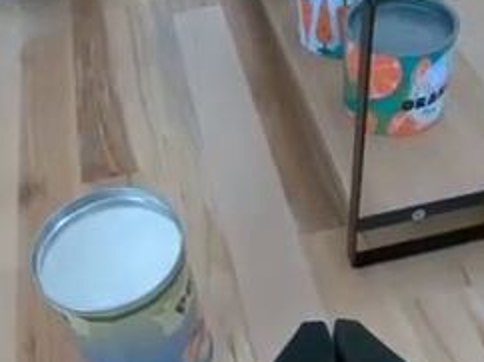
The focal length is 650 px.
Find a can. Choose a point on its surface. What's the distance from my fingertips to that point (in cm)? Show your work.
Where the fingertips would meet: at (323, 353), depth: about 10.9 cm
Can: at (113, 269), depth: about 28.2 cm
Forward = object depth - fingertip depth = 28.2 - 10.9 = 17.3 cm
Right of the fingertips: about -7.5 cm
Down from the fingertips: about -0.7 cm
Straight-line distance = sqrt(forward^2 + right^2 + down^2) = sqrt(17.3^2 + (-7.5)^2 + (-0.7)^2) = 18.9 cm
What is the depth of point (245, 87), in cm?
49.8
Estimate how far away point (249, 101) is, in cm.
48.8
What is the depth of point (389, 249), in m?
0.382
